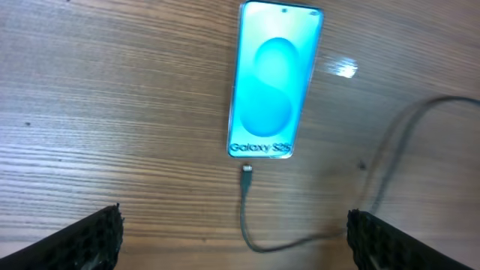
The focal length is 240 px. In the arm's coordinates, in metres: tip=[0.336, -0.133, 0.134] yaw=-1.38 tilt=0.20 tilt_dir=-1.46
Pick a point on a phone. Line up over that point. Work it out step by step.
Phone: at (280, 26)
Going straight down, the gripper lands at: (208, 100)
Offset right in the picture: about 0.061 m
Offset up in the picture: about 0.064 m
Picture right, in the arm's axes = (cos(yaw), sin(yaw)) = (cos(-1.38), sin(-1.38)) = (0.190, -0.982)
Picture up, in the arm's axes = (-sin(yaw), cos(yaw)) = (0.982, 0.190)
Move = offset right * picture right + offset up * picture up = 0.061 * (0.190, -0.982) + 0.064 * (0.982, 0.190) = (0.074, -0.048) m
Target = tip + move = (0.336, -0.133) + (0.074, -0.048) = (0.410, -0.181) m
Length of the move = sqrt(0.074^2 + (-0.048)^2) = 0.088 m
Lined up before moving (within 0.02 m)? 0.088 >= 0.02, so no
